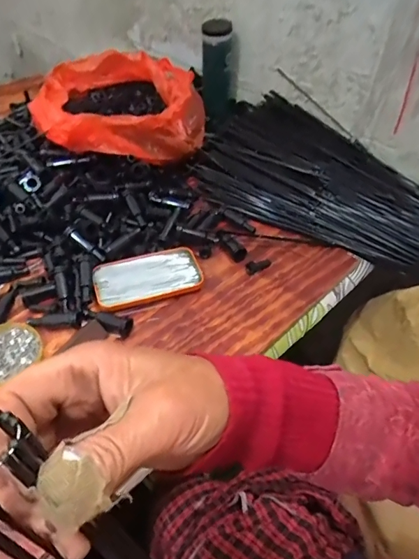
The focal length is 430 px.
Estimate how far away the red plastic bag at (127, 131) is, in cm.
74.9
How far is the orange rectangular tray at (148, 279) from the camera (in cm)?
59.8
